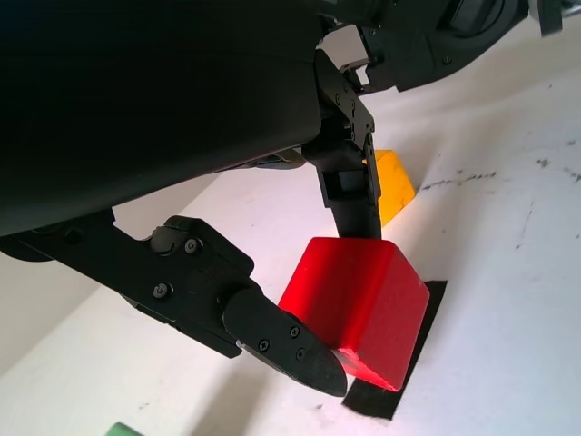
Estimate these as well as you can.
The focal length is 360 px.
foreground pick, the surface at 87,324 vs the surface at 479,86	the surface at 479,86
more distant: the surface at 577,309 or the surface at 248,416	the surface at 248,416
straight-line distance the surface at 561,409 to the surface at 448,189	162 mm
camera range to the surface at 448,189	267 mm
the surface at 431,374 depth (from camera)	169 mm
point-to-point distance the surface at 431,374–the surface at 248,416	106 mm
3D distance between the surface at 87,324 and the surface at 577,309	495 mm
